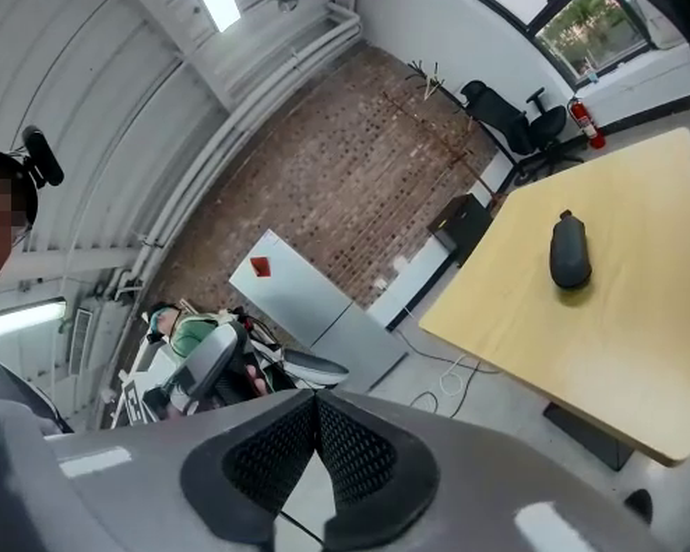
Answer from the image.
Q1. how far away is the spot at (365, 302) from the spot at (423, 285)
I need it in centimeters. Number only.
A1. 65.4

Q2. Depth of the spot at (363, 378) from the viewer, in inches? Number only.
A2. 66.1

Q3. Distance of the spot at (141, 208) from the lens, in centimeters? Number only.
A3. 152.1

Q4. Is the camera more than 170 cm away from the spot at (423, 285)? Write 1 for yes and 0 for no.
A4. 1

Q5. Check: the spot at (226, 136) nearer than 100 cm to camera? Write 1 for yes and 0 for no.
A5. 0

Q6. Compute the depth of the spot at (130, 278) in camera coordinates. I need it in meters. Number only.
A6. 1.525

